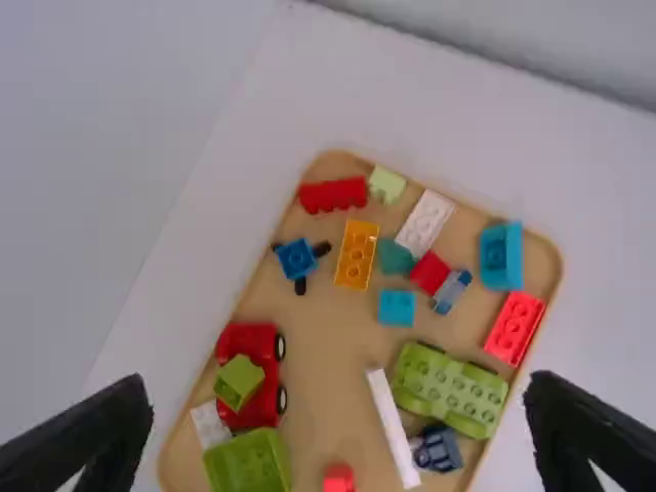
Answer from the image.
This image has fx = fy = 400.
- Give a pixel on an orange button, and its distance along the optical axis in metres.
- I can't see the orange button here.
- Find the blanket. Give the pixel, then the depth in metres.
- I can't spot any blanket.
- Point to a wooden tray.
- (328, 360)
- At which pixel can you see the orange-yellow brick, and how far away, in metres?
- (357, 254), 0.383 m
